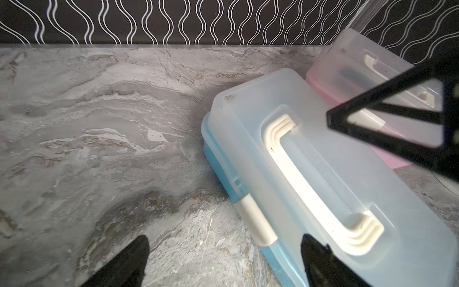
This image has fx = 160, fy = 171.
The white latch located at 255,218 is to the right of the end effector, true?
Yes
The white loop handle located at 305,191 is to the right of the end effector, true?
Yes
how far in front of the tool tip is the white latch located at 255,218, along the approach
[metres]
0.052 m
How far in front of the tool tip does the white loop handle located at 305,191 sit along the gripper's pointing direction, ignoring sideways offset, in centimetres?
4.7 cm
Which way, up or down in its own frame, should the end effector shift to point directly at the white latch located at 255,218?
Down
